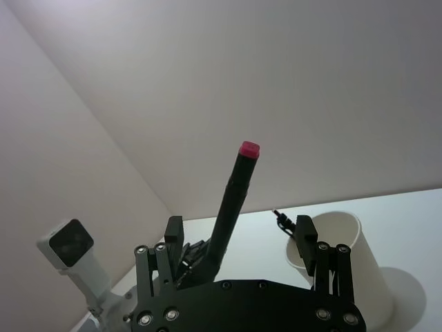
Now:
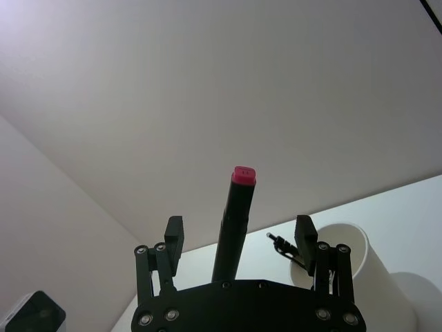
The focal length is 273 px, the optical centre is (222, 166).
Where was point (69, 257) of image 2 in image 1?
[97, 203]
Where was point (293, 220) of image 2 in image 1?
[305, 205]
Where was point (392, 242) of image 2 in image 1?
[391, 240]
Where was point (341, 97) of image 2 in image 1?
[370, 93]
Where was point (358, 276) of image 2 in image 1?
hidden
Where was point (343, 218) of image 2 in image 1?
[352, 210]
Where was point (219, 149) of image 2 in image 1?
[245, 126]
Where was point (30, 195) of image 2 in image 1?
[71, 142]
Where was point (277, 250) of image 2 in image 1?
[278, 224]
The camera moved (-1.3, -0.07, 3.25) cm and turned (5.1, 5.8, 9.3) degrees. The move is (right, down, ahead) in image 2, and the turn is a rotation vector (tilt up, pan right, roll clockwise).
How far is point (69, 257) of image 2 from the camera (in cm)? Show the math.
Same point in image 1: (97, 203)
Lens distortion: small
Without the rotation = (97, 203) rotated by (-5.1, -5.8, -9.3) degrees = (69, 254)
Disparity in y = 254 − 257 = -3 px, too small to triangulate
Depth by eye ≈ 83.3 cm
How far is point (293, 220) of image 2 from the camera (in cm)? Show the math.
Same point in image 1: (305, 205)
Lens distortion: small
Without the rotation = (305, 205) rotated by (-5.1, -5.8, -9.3) degrees = (284, 217)
Disparity in x = 284 − 293 = -9 px, too small to triangulate
Depth by eye ≈ 59.1 cm
